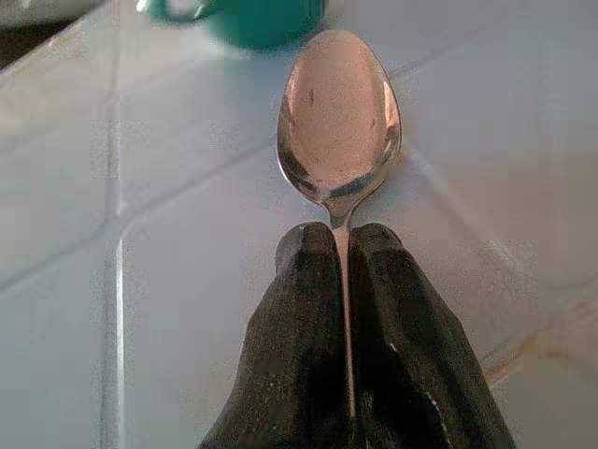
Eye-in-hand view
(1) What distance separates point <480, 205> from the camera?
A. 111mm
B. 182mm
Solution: A
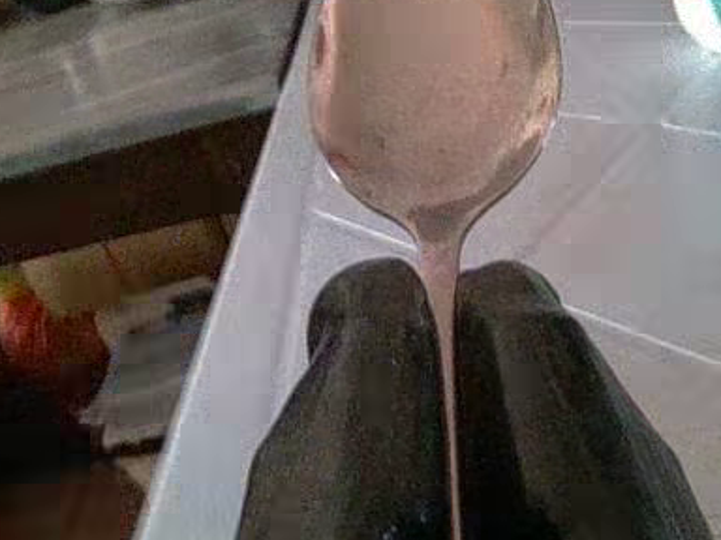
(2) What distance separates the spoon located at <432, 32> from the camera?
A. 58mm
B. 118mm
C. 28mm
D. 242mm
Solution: B
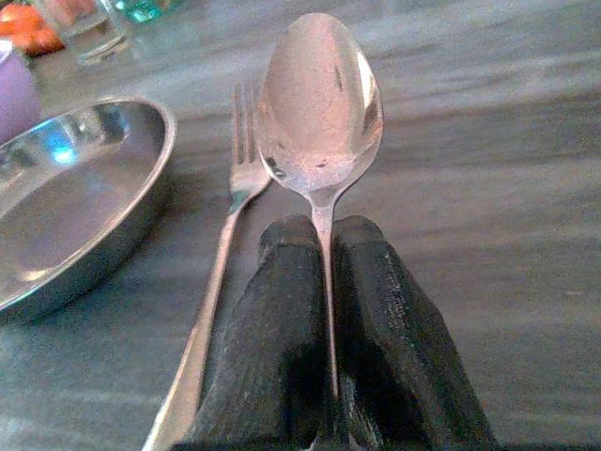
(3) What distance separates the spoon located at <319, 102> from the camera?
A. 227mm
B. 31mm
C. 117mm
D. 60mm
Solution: C
